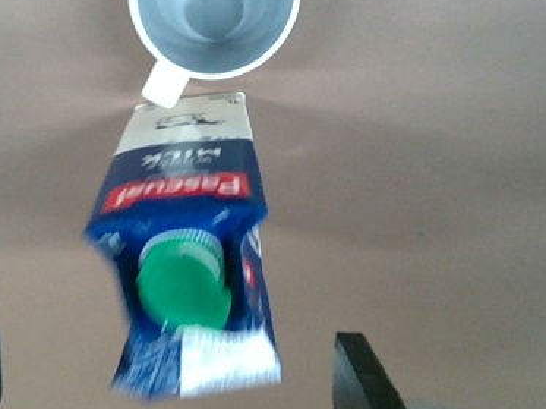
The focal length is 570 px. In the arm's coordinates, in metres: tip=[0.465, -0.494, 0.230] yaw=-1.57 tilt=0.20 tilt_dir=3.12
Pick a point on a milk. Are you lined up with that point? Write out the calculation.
Milk: at (185, 261)
Where the gripper would land: (174, 300)
Gap right in the picture ≈ 0.004 m
Gap up in the picture ≈ 0.014 m
Picture right, in the arm's axes = (cos(yaw), sin(yaw)) = (cos(-1.57), sin(-1.57)) = (0.001, -1.000)
Picture up, in the arm's axes = (-sin(yaw), cos(yaw)) = (1.000, 0.001)
Move = gap right × picture right + gap up × picture up = 0.004 × (0.001, -1.000) + 0.014 × (1.000, 0.001) = (0.014, -0.004) m
New position = tip + move = (0.465, -0.494) + (0.014, -0.004) = (0.479, -0.498) m
Distance to move = √(0.014² + (-0.004)²) = 0.015 m
Lined up (within 0.02 m)? 0.015 < 0.02, so yes
